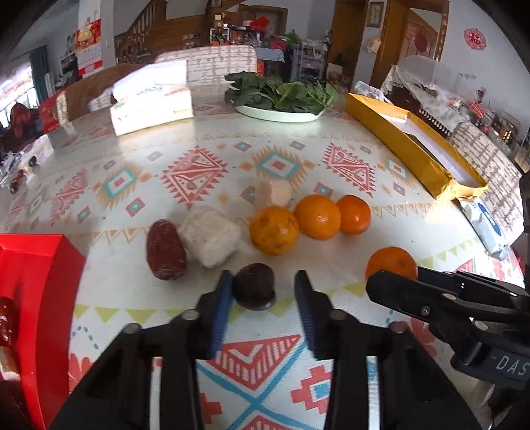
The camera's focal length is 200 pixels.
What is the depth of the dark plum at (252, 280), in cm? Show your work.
Actual size ≈ 2.8 cm
Edge pixels: (251, 263), (255, 310)
Size in the image = √((255 - 251)² + (310 - 263)²) = 47 px
Depth = focal length × actual size / size in the image = 200 × 2.8 / 47 = 11.9 cm
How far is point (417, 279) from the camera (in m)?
0.10
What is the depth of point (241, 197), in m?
0.18
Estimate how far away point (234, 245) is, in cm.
12.9
